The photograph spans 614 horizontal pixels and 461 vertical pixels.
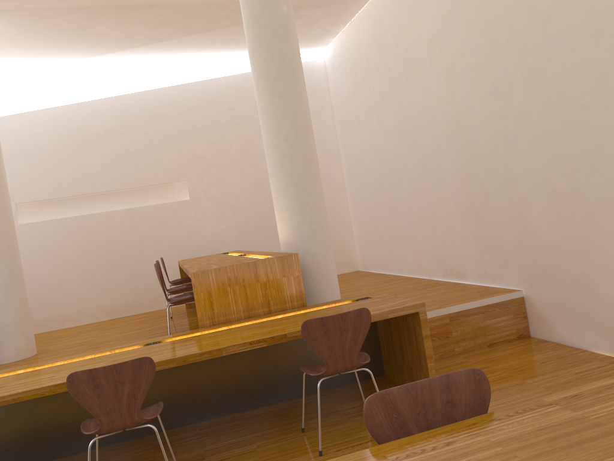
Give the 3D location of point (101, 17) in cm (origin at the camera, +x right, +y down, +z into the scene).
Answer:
(-211, -218, 544)

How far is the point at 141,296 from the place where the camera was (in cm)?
697

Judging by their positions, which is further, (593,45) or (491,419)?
(593,45)

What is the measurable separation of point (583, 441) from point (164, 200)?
6.69 m

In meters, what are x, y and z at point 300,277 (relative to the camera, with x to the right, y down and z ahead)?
(-0.05, 0.33, 3.78)

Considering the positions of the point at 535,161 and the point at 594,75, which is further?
the point at 535,161

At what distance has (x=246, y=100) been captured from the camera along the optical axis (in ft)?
24.3

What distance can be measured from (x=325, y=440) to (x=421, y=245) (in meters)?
3.27

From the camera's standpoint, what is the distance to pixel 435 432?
1356 mm

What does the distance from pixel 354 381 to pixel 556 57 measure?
2.60 m

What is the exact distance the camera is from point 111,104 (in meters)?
6.95

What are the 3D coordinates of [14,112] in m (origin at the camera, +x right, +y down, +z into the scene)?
(-3.72, -1.50, 6.75)

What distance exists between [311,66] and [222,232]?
2709mm

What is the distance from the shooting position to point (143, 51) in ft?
21.5

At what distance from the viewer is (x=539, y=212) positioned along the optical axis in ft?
12.9

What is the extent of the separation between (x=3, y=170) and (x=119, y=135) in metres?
2.06

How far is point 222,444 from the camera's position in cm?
308

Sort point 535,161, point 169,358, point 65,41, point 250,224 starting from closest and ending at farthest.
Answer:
point 169,358 < point 535,161 < point 65,41 < point 250,224

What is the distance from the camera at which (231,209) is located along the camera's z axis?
7.32m

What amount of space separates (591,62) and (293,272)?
2.32 metres

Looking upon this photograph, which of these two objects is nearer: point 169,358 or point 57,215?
point 169,358

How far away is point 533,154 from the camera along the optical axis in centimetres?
388

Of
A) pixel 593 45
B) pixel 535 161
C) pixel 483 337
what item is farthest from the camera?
pixel 483 337
